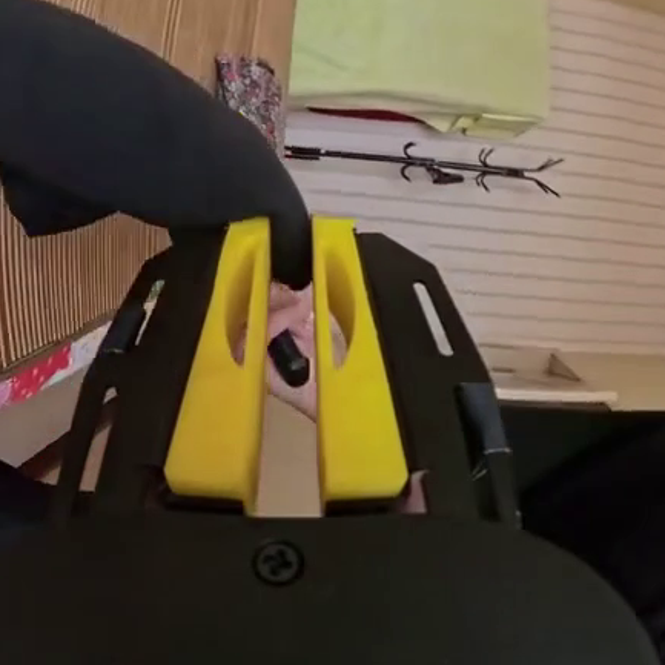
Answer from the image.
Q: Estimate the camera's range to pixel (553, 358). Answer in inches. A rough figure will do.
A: 99 in
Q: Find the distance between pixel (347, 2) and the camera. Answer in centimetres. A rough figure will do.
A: 163 cm
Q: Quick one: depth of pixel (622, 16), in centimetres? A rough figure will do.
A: 194 cm
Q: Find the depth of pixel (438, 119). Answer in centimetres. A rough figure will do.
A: 204 cm
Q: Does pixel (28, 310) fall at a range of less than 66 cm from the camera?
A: yes
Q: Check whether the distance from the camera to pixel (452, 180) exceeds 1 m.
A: yes
